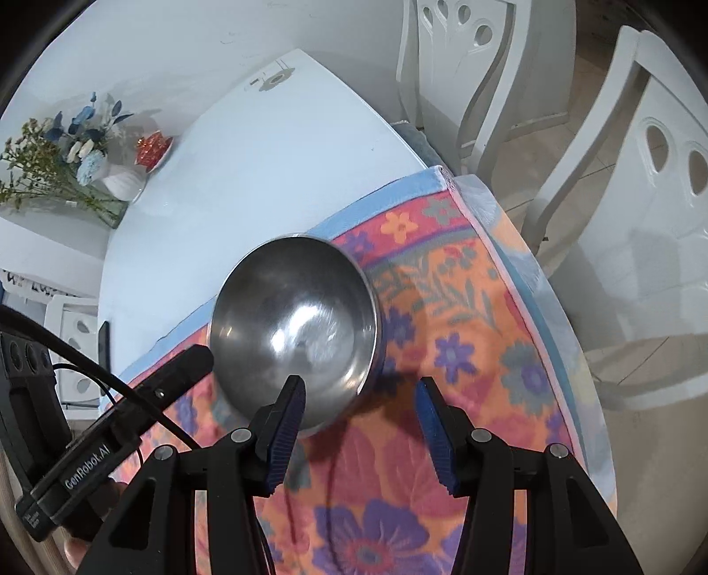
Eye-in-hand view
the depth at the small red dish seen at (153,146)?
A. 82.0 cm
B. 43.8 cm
B

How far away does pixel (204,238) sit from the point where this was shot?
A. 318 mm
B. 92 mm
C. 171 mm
A

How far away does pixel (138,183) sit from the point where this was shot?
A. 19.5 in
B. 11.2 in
A

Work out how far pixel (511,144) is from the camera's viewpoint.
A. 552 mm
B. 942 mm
B

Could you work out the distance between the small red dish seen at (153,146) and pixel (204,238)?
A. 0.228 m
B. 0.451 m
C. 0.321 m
B

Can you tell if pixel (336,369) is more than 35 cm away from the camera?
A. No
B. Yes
A

